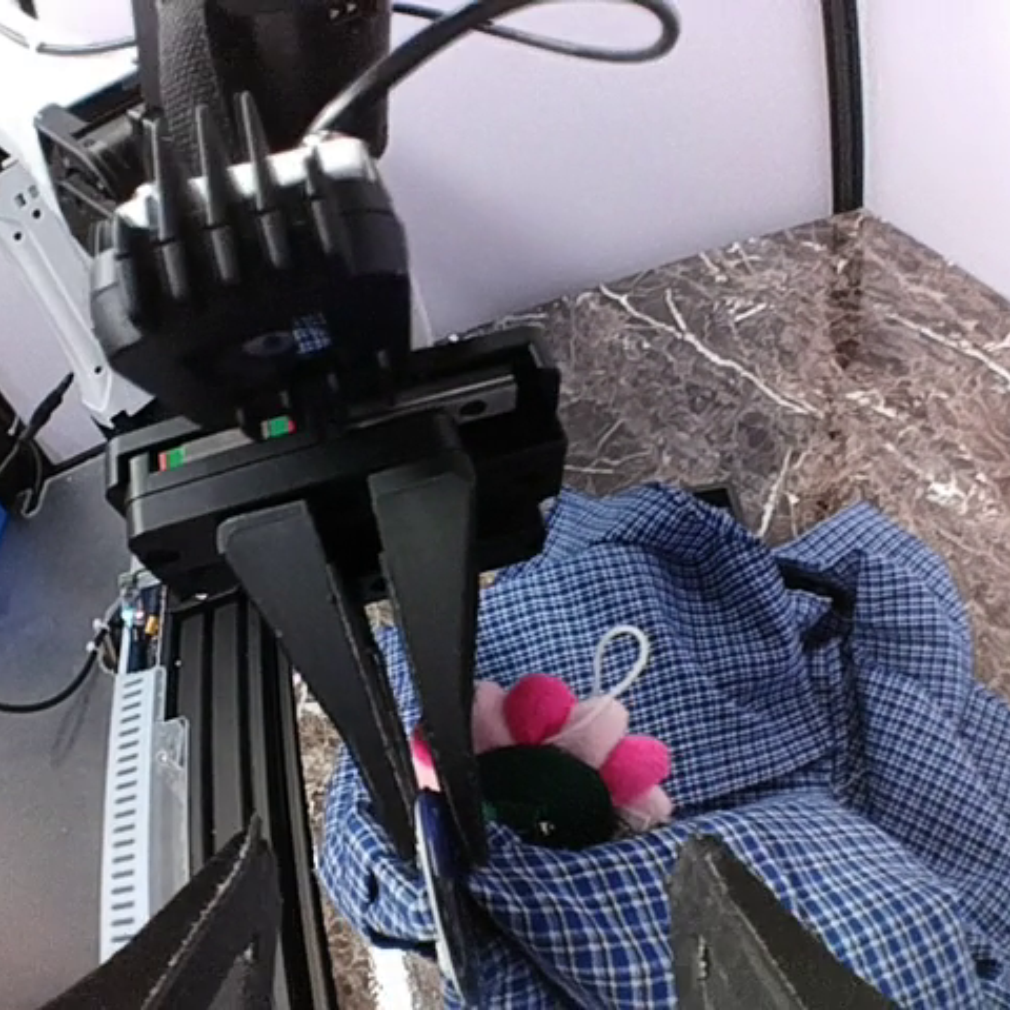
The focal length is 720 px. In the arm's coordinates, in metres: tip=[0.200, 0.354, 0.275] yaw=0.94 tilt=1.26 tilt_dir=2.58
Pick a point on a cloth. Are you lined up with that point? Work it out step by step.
Cloth: at (889, 798)
Where the gripper would land if lowered straight down: (528, 937)
Offset right in the picture ≈ 0.146 m
Offset up in the picture ≈ 0.077 m
Picture right, in the arm's axes = (cos(yaw), sin(yaw)) = (cos(0.94), sin(0.94)) = (0.590, 0.808)
Picture up, in the arm's axes = (-sin(yaw), cos(yaw)) = (-0.808, 0.590)
Move = offset right · picture right + offset up · picture up = 0.146 · (0.590, 0.808) + 0.077 · (-0.808, 0.590) = (0.024, 0.163) m
New position = tip + move = (0.200, 0.354) + (0.024, 0.163) = (0.224, 0.517) m
Length of the move = √(0.024² + 0.163²) = 0.165 m
Lined up (within 0.02 m)? 0.165 ≥ 0.02, so no
